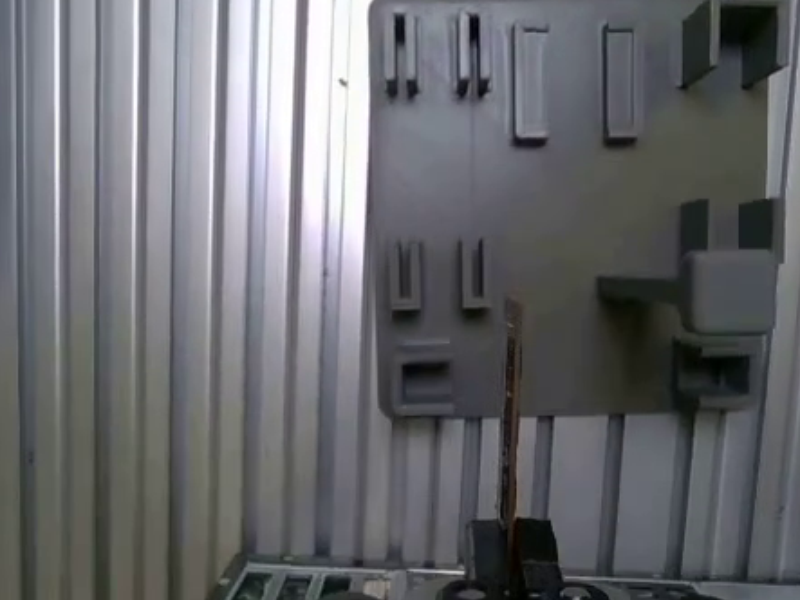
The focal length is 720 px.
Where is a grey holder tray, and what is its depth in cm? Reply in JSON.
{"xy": [555, 136], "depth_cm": 36.5}
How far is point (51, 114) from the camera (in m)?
0.361
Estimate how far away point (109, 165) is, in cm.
36.5
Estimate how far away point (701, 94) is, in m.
0.367
